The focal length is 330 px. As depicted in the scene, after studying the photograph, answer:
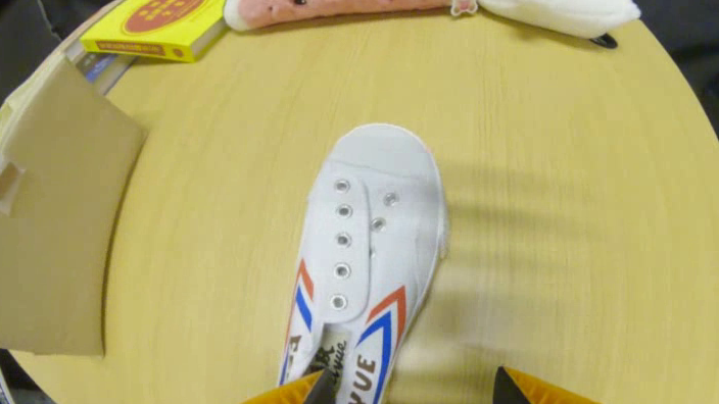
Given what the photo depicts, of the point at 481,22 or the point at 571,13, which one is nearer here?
the point at 571,13

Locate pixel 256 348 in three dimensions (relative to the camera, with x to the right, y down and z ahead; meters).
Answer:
(-0.072, 0.106, 0.189)

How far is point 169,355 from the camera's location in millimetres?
194

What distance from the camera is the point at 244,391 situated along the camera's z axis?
176mm

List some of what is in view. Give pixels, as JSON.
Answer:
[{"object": "white shoe", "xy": [367, 267]}, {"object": "storage box", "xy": [38, 237]}]

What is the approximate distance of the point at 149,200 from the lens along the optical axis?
26.4 centimetres

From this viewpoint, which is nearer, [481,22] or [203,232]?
[203,232]

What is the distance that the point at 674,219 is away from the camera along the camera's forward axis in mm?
179

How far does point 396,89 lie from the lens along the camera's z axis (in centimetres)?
27.4

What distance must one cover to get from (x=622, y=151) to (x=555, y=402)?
0.814 ft

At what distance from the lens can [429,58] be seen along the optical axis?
0.947 ft

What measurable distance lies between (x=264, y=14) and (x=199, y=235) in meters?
0.292

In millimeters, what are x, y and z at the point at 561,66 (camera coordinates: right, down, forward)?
(196, -170, 266)

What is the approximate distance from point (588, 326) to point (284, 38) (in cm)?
44.3

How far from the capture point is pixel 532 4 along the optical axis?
0.246 meters

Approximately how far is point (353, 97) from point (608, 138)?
0.749 feet

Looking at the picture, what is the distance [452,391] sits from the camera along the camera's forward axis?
157 millimetres
